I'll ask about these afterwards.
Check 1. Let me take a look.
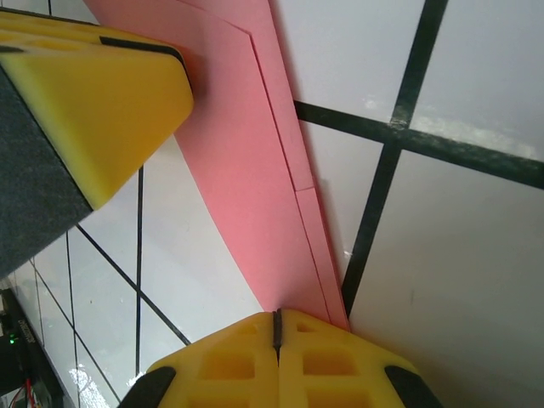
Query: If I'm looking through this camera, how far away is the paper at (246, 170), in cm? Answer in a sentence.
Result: It's about 9.3 centimeters away.
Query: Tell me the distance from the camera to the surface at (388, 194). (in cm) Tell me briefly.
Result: 6.9 centimeters or so.
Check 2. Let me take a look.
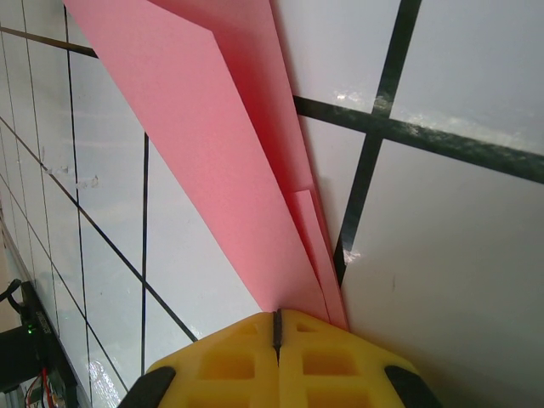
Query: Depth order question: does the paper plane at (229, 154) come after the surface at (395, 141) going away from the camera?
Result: Yes
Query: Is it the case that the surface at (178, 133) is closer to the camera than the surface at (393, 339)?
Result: No
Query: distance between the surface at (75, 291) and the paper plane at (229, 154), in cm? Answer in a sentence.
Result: I get 25.7 centimeters.
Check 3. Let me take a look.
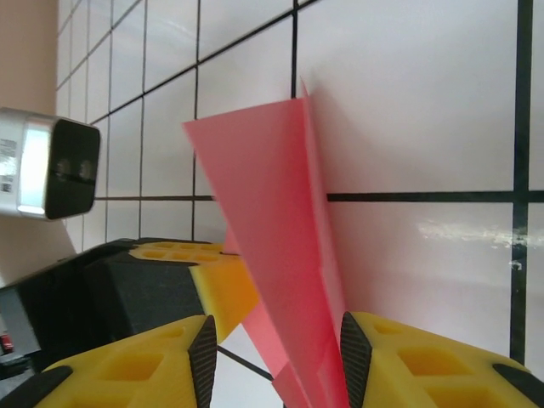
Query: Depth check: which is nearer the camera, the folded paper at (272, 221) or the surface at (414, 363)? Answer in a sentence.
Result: I'd say the surface at (414, 363).
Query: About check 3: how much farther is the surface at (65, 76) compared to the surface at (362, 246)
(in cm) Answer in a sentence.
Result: The surface at (65, 76) is 41.6 centimeters farther back.
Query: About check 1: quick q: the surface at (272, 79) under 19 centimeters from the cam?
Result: Yes
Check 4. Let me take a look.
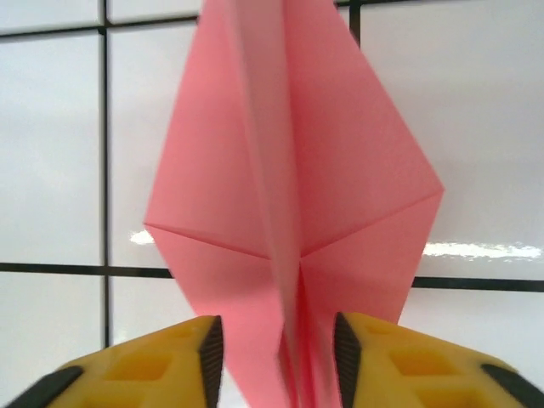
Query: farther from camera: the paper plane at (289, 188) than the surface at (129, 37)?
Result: No
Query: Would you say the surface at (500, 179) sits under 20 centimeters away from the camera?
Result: Yes
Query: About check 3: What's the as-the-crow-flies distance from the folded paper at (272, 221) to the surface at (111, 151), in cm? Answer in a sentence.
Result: That's roughly 32.4 centimeters.
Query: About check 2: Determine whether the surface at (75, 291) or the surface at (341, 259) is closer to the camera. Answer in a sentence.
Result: That's the surface at (341, 259).
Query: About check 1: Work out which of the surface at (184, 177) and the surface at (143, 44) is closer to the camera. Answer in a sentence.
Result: It's the surface at (143, 44).
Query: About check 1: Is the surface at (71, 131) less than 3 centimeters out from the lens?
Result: No
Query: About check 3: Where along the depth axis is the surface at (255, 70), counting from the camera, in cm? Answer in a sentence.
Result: I'd estimate 20.0 centimeters.
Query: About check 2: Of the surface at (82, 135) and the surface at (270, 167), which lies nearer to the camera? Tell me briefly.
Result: the surface at (270, 167)
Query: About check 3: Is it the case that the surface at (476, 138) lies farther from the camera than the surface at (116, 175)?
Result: No
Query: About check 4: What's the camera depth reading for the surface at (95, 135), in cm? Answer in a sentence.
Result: The depth is 13.8 centimeters.
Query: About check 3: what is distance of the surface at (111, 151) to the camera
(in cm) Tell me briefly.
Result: Depth: 38.5 centimeters.
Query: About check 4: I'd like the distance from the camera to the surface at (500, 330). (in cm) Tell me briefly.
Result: Roughly 11.4 centimeters.
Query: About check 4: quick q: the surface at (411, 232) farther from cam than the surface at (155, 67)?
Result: No
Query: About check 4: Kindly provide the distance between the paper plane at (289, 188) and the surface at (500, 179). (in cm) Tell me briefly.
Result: Roughly 7.2 centimeters.
